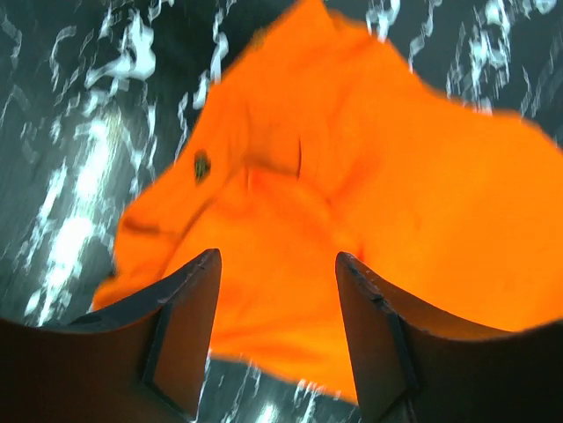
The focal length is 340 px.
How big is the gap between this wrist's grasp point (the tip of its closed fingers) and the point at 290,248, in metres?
0.14

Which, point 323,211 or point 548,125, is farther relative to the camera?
point 548,125

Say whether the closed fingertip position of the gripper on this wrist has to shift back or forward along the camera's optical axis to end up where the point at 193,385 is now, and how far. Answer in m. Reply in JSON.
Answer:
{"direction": "back", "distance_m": 0.043}

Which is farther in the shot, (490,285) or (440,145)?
(490,285)

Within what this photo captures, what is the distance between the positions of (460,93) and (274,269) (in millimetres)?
231

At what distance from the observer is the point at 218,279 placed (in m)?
0.14

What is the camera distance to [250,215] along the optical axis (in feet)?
0.91

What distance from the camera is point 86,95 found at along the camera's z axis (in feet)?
0.78

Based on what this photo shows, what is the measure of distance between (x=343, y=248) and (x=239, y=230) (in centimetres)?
9.6

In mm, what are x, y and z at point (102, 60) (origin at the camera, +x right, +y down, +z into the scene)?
(-126, -107, 236)

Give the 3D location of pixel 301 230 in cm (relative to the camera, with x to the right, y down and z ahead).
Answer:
(1.6, 1.3, 29.2)

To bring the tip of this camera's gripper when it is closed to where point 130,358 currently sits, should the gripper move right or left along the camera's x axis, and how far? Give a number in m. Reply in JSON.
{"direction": "left", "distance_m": 0.026}

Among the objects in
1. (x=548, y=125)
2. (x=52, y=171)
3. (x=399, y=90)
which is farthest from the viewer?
(x=548, y=125)

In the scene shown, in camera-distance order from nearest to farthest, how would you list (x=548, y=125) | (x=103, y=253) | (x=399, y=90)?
(x=103, y=253) → (x=399, y=90) → (x=548, y=125)

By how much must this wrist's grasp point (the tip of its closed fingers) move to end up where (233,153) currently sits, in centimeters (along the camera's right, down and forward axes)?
(-3.6, -6.6, 11.7)

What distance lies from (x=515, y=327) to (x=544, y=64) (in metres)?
0.29

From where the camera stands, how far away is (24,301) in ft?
0.86

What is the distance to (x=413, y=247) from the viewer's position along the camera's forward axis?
1.086 feet

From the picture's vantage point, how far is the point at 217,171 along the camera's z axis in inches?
10.54

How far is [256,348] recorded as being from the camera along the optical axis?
1.032ft

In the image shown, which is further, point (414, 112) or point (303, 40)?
point (414, 112)

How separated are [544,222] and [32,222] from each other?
48.4 cm

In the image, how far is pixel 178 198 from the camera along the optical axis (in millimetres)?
267

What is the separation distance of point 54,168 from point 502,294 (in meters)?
0.45

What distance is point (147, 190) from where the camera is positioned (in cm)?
26.5

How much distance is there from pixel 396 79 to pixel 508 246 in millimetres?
222

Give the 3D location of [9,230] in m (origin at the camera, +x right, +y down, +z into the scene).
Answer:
(-0.201, 0.011, 0.249)
